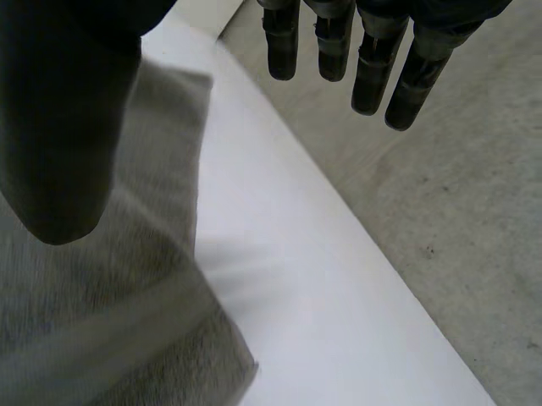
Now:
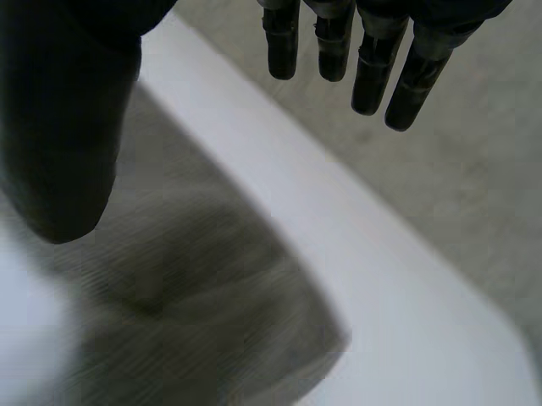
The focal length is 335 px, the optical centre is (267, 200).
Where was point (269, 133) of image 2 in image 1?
[336, 233]
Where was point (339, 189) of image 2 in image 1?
[397, 306]
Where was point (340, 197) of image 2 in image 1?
[397, 316]
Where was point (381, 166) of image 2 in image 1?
[443, 287]
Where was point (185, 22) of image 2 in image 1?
[270, 103]
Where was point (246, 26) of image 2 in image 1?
[328, 120]
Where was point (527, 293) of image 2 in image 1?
out of view
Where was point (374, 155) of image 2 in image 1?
[437, 274]
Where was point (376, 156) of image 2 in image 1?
[439, 275]
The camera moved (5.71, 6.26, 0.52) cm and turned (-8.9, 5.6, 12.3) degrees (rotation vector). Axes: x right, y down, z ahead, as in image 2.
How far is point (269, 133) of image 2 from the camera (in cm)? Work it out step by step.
In image 1: (336, 233)
Lens distortion: small
Without the rotation = (336, 233) rotated by (8.9, -5.6, -12.3) degrees = (302, 169)
Parallax in y = 169 - 133 = 36 px
Pixels from centre = 169 - 200 = -31 px
Depth = (focal length * move down - pixels from centre * move ahead) / parallax = (335 * 6.26 - (-31) * 0.52) / 36 = (2097.1 - (-16.12)) / 36 = 2113.22 / 36 = 58.7 cm
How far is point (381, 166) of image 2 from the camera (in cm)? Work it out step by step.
In image 1: (443, 287)
Lens distortion: small
Without the rotation = (443, 287) rotated by (8.9, -5.6, -12.3) degrees = (408, 198)
Parallax in y = 198 - 166 = 32 px
Pixels from centre = 198 - 200 = -2 px
Depth = (focal length * move down - pixels from centre * move ahead) / parallax = (335 * 6.26 - (-2) * 0.52) / 32 = (2097.1 - (-1.04)) / 32 = 2098.14 / 32 = 65.6 cm
